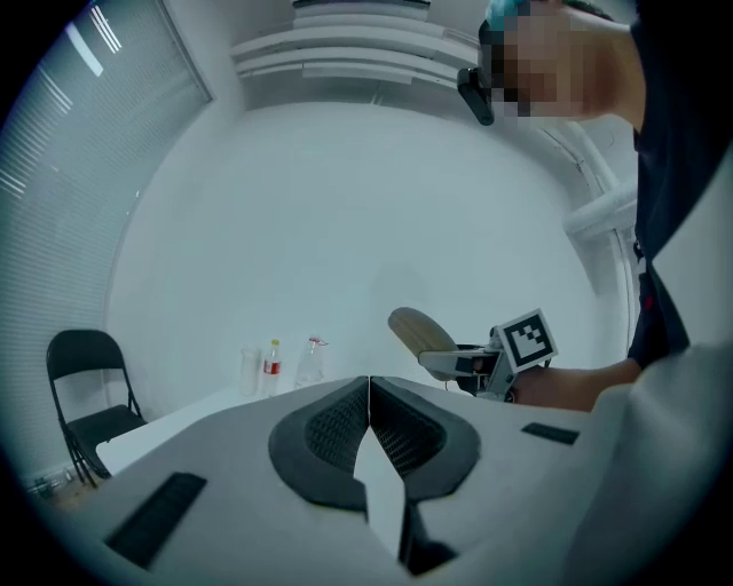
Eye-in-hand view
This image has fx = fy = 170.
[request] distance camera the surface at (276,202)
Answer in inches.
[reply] 29 in
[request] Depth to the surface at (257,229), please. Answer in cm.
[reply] 71 cm
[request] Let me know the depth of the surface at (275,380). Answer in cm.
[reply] 60 cm
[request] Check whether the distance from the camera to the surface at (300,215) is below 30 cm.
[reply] no
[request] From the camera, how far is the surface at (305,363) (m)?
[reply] 0.62 m
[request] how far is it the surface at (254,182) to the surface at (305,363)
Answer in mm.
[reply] 969 mm
